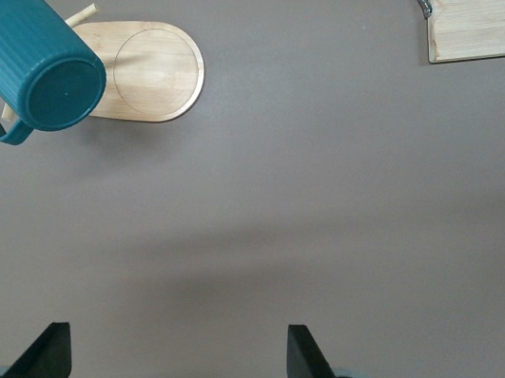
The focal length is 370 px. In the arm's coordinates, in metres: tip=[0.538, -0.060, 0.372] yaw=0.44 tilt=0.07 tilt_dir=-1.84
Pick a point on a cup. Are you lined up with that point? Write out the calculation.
Cup: at (29, 60)
Spot straight below the gripper: (208, 199)
Error right in the picture ≈ -0.112 m
Error up in the picture ≈ 0.141 m
Picture right, in the arm's axes = (cos(yaw), sin(yaw)) = (cos(0.44), sin(0.44)) = (0.905, 0.426)
Picture up, in the arm's axes = (-sin(yaw), cos(yaw)) = (-0.426, 0.905)
Move = error right · picture right + error up · picture up = -0.112 · (0.905, 0.426) + 0.141 · (-0.426, 0.905) = (-0.161, 0.080) m
New position = tip + move = (0.538, -0.060) + (-0.161, 0.080) = (0.377, 0.020) m
Distance to move = √((-0.161)² + 0.080²) = 0.180 m
Lined up (within 0.02 m)? 0.180 ≥ 0.02, so no
